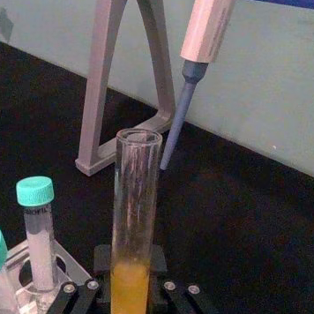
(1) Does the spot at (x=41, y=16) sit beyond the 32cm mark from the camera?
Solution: Yes
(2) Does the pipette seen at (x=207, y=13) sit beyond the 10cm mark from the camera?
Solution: Yes
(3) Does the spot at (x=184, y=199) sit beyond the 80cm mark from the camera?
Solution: No
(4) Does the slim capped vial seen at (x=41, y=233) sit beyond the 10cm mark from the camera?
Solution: Yes
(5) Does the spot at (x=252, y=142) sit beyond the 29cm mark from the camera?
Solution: Yes
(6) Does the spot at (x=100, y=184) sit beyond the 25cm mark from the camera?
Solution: Yes
